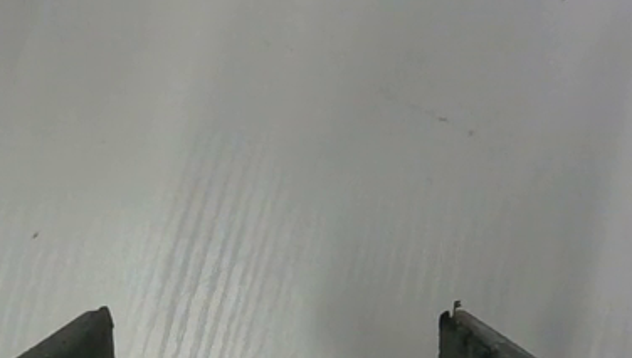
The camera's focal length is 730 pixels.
The spot at pixel (237,153) — depth? [centimeters] Number only.

22.8

Tell me the distance from the camera to the spot at pixel (548,157). [centimeters] Number only.

21.0

Camera distance of the spot at pixel (343,204)? [centimeters] Number only.

22.0

depth of the spot at pixel (5,133)
[centimeters] Number only.

24.6

So how far away from us is the spot at pixel (533,278) in this picture? [centimeters] Number only.

20.6

distance from camera to the spot at pixel (340,190)? [centimeters] Number only.

22.0

